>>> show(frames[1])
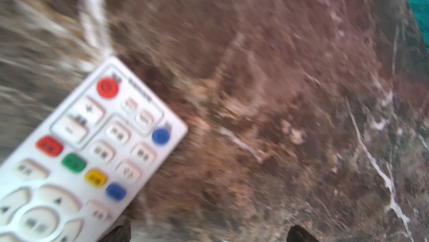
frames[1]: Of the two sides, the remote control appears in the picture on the left.
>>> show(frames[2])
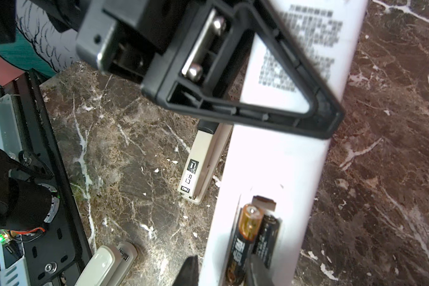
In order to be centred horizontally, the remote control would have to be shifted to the left.
